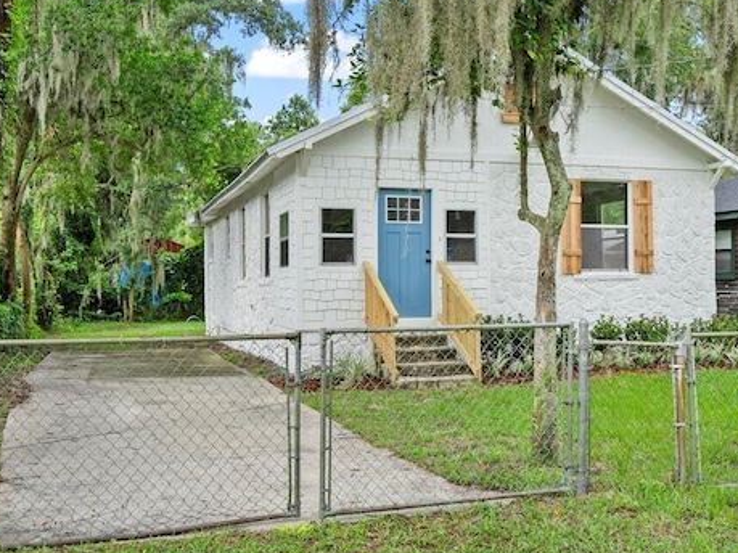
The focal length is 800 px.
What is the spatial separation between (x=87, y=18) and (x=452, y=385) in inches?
339

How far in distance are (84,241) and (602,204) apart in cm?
1836

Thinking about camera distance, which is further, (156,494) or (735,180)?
(735,180)

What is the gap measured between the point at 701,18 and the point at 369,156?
5.72 meters

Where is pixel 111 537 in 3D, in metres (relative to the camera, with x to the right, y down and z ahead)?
(-1.25, 1.27, 3.98)

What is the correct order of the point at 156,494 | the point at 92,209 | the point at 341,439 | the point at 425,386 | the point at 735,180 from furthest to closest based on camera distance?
the point at 92,209 → the point at 735,180 → the point at 425,386 → the point at 341,439 → the point at 156,494

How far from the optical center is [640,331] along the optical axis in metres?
11.6

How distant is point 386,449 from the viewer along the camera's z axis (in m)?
6.14

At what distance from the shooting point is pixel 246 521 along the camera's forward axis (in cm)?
424

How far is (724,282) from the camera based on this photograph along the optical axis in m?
18.7

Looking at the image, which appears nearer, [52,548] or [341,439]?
[52,548]

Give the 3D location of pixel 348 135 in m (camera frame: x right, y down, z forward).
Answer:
(-0.28, -1.90, 10.83)

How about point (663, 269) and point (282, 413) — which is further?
point (663, 269)

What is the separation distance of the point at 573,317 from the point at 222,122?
28.2ft

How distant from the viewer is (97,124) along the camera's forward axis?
15108 mm

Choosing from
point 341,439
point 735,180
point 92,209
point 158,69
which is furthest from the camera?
point 92,209

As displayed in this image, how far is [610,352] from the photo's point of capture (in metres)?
11.0

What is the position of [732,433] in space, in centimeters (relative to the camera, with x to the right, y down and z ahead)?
(295, 127, 636)

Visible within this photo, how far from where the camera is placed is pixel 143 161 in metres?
16.1

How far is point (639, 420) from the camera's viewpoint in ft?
22.5

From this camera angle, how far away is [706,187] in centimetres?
1244

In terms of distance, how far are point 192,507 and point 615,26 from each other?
14.2 feet

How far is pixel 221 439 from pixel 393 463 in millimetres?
1686
